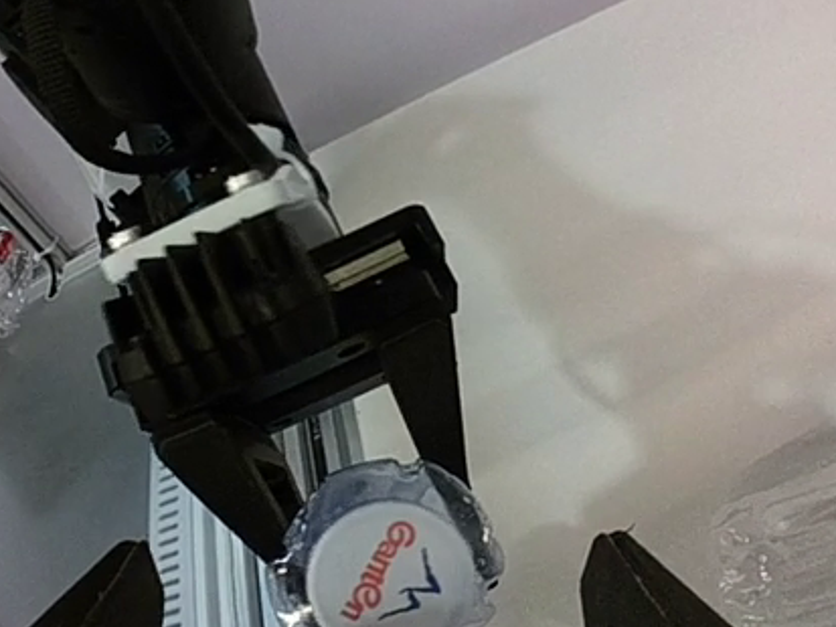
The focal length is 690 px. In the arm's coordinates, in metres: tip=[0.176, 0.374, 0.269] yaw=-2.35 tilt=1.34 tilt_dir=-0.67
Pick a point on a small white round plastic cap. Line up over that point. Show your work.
Small white round plastic cap: at (393, 589)
Spot straight below the gripper: (439, 625)
Offset right in the picture ≈ -0.006 m
Offset up in the picture ≈ 0.006 m
Picture right, in the arm's axes = (cos(yaw), sin(yaw)) = (cos(-2.35), sin(-2.35)) = (-0.703, -0.711)
Picture up, in the arm's axes = (-sin(yaw), cos(yaw)) = (0.711, -0.703)
Move = offset right × picture right + offset up × picture up = -0.006 × (-0.703, -0.711) + 0.006 × (0.711, -0.703) = (0.008, 0.000) m
Goal = tip + move = (0.176, 0.374) + (0.008, 0.000) = (0.184, 0.374) m
Distance to move = √(0.008² + 0.000²) = 0.008 m
Already lined up (within 0.02 m)? 0.008 < 0.02, so yes
